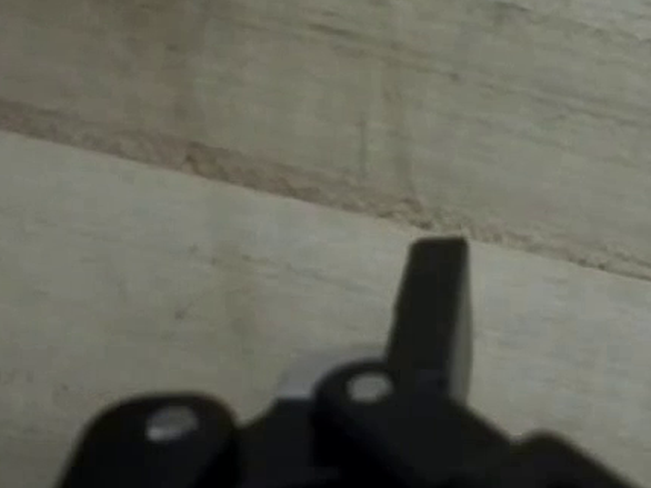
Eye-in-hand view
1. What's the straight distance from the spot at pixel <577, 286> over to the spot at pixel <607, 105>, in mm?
33 mm
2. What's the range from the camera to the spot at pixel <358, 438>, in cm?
10.9 cm
